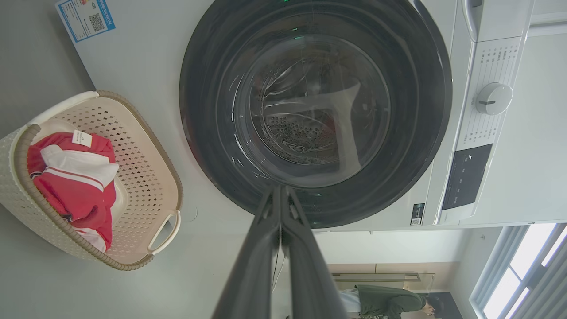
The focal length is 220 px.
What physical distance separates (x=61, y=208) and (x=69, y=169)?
0.071 metres

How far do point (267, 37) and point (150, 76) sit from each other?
0.229 meters

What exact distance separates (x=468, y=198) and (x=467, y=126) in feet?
0.510

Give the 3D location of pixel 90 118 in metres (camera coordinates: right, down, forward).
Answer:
(-0.352, -0.070, 0.383)

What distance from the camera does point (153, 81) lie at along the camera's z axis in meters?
0.404

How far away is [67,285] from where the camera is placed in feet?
1.227

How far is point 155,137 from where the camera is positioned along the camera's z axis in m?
0.449

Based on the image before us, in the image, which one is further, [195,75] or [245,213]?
[245,213]

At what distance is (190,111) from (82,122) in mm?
200

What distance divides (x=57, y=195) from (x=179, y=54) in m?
0.275

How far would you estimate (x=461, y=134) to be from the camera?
357 millimetres

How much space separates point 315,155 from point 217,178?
0.701 feet

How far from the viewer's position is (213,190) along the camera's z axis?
20.41 inches

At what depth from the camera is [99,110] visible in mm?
376

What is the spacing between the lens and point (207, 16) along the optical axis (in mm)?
326

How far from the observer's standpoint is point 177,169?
0.500 m

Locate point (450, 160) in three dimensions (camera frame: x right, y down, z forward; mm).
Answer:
(293, 7, 380)

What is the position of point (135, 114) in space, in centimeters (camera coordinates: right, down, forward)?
(-28.0, -7.8, 40.4)

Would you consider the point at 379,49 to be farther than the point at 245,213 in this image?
No

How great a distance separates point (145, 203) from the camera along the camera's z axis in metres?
0.470
